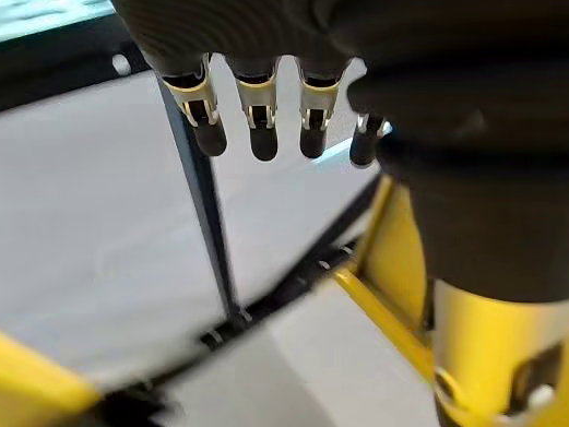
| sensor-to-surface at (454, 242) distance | 6.5cm |
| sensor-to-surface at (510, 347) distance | 6.9cm |
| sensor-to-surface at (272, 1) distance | 6.5cm |
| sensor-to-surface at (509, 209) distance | 5.6cm |
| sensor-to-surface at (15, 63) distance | 21.1cm |
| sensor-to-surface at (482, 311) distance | 6.8cm |
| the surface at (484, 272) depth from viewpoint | 6.4cm |
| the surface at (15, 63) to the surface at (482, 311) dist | 27.0cm |
